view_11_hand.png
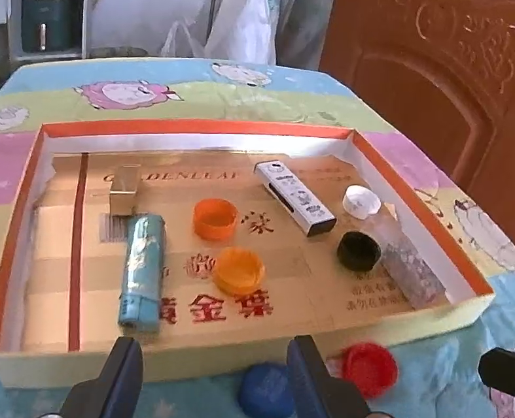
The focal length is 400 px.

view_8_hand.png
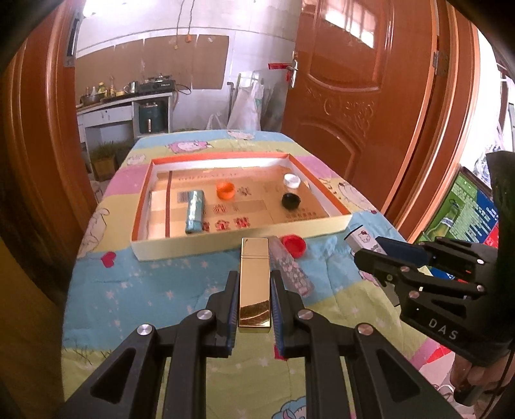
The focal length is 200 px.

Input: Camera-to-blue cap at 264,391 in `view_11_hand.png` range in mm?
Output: Approximately 175 millimetres.
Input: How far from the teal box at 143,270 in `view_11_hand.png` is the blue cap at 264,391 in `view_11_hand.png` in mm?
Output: Approximately 95 millimetres.
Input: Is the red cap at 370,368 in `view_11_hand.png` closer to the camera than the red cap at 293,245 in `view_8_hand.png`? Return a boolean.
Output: True
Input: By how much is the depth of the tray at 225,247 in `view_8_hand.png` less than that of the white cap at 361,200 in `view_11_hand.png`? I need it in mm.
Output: 88 millimetres.
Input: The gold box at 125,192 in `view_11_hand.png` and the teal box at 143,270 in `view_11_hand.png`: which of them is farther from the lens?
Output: The gold box.
